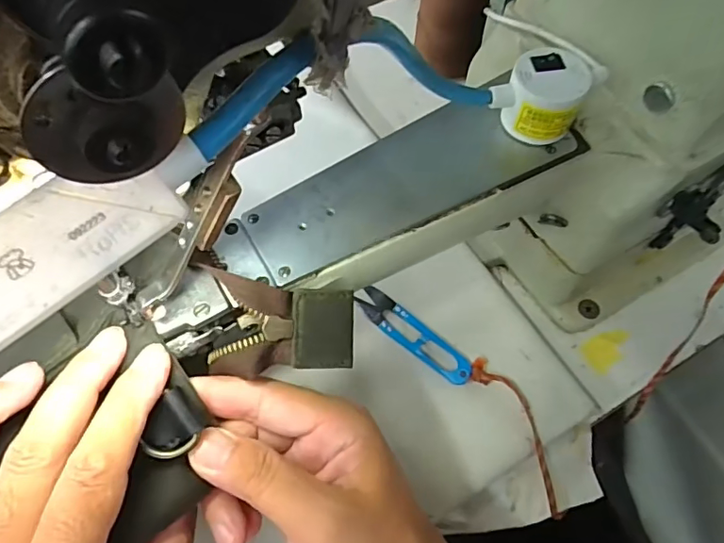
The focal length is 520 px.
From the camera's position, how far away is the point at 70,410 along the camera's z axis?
194 millimetres

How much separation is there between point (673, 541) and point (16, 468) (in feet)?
2.487

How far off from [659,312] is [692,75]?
210mm

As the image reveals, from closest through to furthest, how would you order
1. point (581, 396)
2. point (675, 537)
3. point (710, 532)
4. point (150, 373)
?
1. point (150, 373)
2. point (581, 396)
3. point (710, 532)
4. point (675, 537)

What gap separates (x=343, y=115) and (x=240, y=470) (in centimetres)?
33.4

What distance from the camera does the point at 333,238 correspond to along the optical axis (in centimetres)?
24.5

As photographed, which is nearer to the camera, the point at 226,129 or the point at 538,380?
the point at 226,129

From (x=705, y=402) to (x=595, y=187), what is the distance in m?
0.403

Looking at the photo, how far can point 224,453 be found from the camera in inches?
8.54

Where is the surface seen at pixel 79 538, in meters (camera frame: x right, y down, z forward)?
(-0.093, 0.088, 0.172)

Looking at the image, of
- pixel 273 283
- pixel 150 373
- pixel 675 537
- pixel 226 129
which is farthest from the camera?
pixel 675 537

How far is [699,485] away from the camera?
1.865ft

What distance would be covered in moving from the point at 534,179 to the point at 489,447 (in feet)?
0.555

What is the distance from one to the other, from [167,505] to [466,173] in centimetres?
20.2

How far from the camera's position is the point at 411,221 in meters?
0.250

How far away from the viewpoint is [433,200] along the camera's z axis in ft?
0.838

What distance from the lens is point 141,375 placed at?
207 millimetres

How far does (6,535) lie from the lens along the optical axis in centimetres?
17.2

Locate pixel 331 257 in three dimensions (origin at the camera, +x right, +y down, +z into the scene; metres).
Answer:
(-0.014, -0.006, 0.240)

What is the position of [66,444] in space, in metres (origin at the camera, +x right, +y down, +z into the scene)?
(-0.106, 0.062, 0.189)

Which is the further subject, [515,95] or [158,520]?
[515,95]

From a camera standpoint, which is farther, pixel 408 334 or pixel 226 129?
pixel 408 334

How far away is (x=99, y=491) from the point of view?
17.9cm
